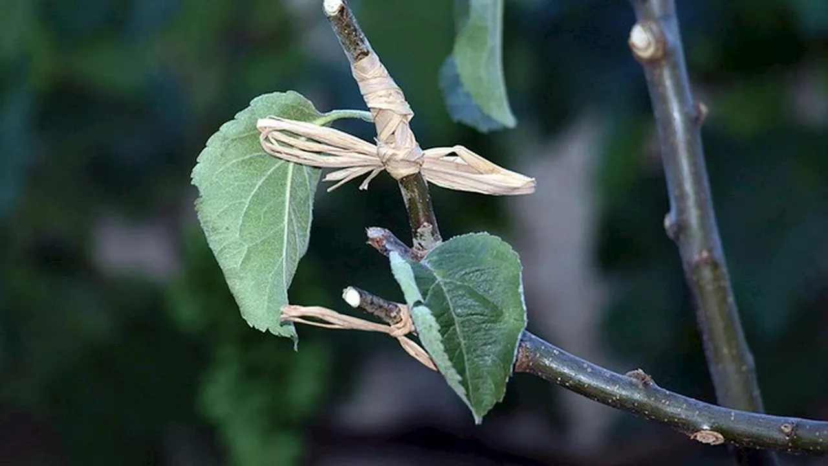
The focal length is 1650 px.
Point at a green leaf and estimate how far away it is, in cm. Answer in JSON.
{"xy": [257, 211], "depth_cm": 49.6}
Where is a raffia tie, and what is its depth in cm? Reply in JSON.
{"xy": [386, 147], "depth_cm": 47.2}
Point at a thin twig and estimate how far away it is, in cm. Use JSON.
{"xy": [373, 305], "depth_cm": 45.4}
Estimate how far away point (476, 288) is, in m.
0.454
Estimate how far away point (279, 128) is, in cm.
47.5
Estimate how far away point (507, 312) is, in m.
0.446
